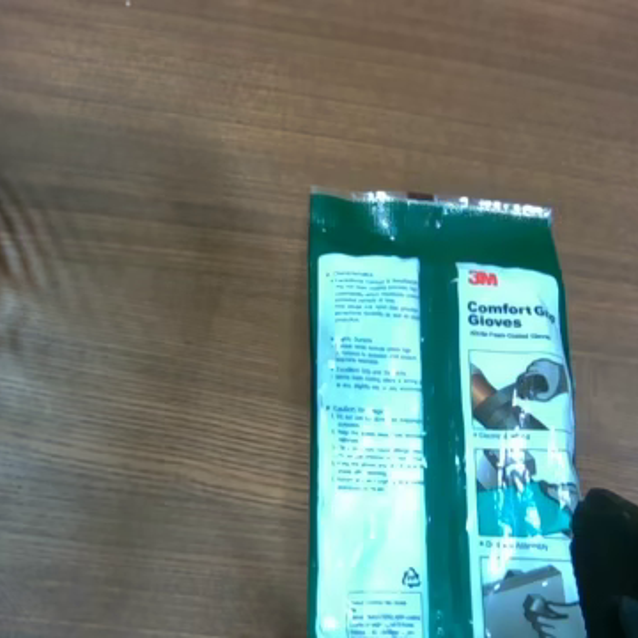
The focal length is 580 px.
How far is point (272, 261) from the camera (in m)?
0.302
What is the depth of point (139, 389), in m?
0.273
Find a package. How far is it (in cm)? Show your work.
Location: (442, 463)
Endpoints: (314, 414), (573, 414)
Size in the image = 573 − 314 = 259 px
Real size ≈ 12.4 cm
Depth = focal length × real size / size in the image = 580 × 12.4 / 259 = 27.8 cm
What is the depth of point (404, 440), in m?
0.264
